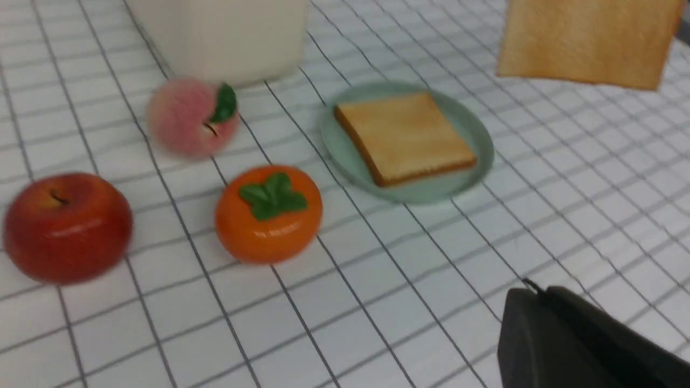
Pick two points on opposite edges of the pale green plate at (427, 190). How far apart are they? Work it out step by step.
Real span ≈ 18.2 cm
Opposite edges: (324, 115), (488, 172)
Span in the image = √((488 - 324)² + (172 - 115)²) = 174 px
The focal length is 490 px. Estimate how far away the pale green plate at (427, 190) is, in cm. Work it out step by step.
Distance from the camera = focal length × real span / span in the image = 490 × 18.2 / 174 = 51.3 cm
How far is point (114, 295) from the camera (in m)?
0.355
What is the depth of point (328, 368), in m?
0.350
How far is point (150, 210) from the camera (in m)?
0.409
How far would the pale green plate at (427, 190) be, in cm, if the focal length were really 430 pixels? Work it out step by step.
Distance from the camera = focal length × real span / span in the image = 430 × 18.2 / 174 = 45.0 cm
